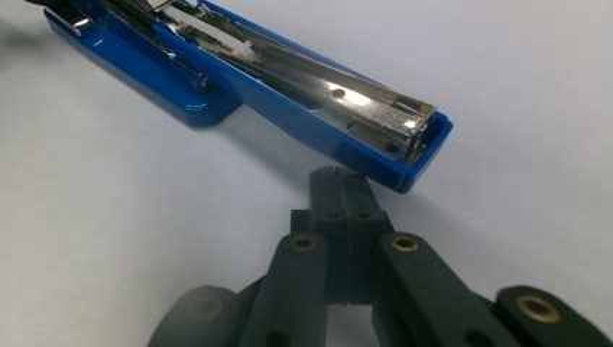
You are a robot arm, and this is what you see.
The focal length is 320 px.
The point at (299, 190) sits 118 millimeters from the camera.
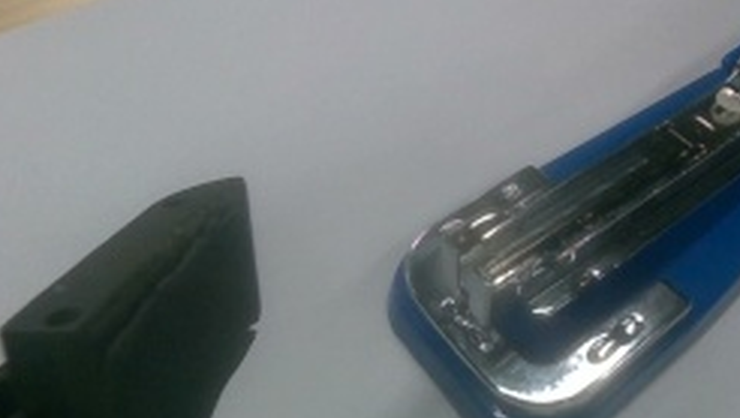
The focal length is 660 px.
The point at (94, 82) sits 226 millimeters from the camera.
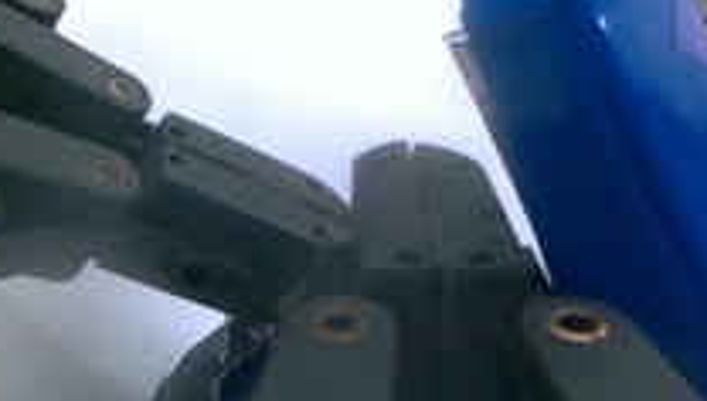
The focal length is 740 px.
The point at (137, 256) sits 112 millimeters from the camera.
